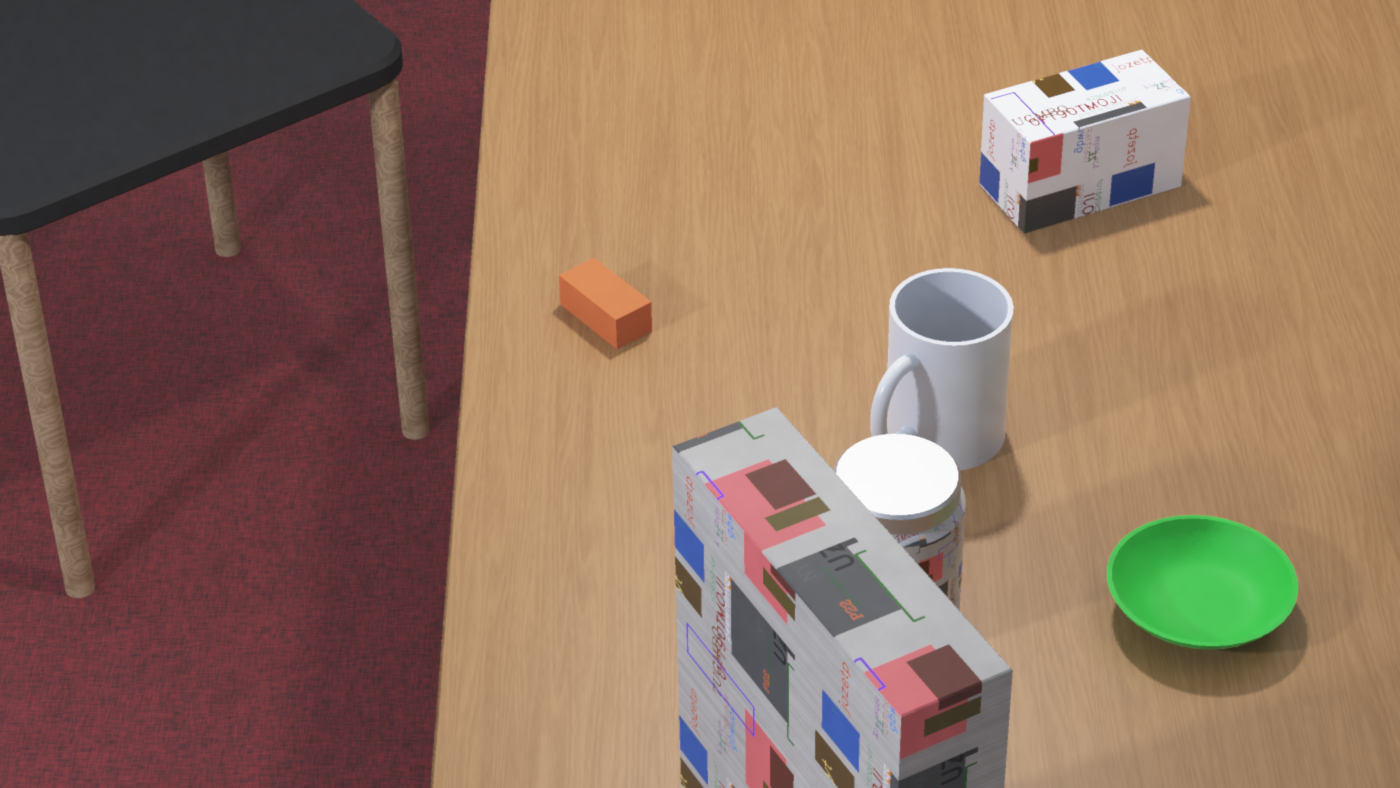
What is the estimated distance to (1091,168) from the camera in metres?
2.070

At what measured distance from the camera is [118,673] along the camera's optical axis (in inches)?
113.14

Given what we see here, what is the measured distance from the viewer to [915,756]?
4.323 feet

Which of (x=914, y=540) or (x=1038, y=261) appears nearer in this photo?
(x=914, y=540)

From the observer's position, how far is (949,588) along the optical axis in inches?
68.84

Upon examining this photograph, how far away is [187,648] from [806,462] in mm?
1583

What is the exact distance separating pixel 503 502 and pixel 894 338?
0.257 m

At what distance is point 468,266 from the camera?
3339 mm

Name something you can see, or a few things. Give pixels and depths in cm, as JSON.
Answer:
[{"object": "mug", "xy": [947, 364], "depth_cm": 184.3}, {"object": "bowl", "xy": [1202, 581], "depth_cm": 181.5}]

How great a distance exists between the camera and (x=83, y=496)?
3063 mm

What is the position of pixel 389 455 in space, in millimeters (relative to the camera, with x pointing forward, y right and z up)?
(3104, -311, -62)

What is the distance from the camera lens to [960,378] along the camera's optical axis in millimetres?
1850

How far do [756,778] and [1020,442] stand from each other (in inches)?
19.59

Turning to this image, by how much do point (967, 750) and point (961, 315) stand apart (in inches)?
24.03

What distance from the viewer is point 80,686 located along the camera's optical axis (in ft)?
9.388

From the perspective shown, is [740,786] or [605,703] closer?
[740,786]

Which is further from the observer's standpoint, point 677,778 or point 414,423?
point 414,423

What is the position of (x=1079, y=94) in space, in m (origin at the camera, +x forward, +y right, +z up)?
(2.073, 0.254, 0.201)
